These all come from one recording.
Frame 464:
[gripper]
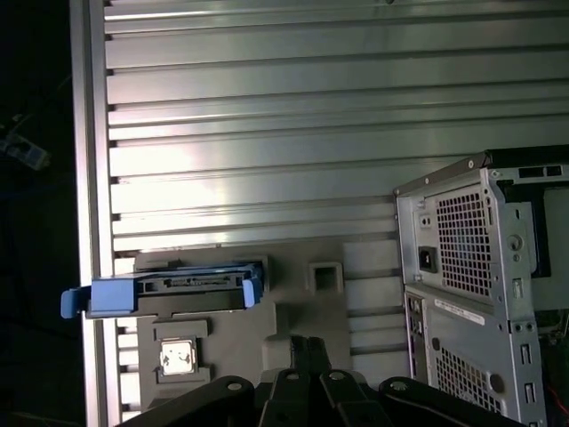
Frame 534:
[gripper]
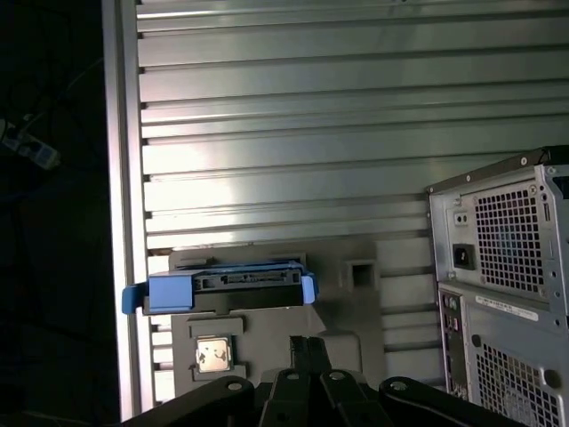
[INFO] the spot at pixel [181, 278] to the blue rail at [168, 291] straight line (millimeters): 10
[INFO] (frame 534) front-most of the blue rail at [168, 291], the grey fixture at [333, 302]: blue rail
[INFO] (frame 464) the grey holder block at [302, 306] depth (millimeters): 366
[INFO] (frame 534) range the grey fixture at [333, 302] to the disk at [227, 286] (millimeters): 179
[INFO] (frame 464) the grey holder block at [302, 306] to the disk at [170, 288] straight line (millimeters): 181
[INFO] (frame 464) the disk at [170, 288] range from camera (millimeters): 216
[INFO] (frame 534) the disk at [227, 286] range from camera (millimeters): 217
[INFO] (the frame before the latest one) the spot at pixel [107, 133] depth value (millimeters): 379
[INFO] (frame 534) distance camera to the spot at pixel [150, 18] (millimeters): 385
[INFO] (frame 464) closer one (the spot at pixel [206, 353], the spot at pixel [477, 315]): spot at pixel [477, 315]
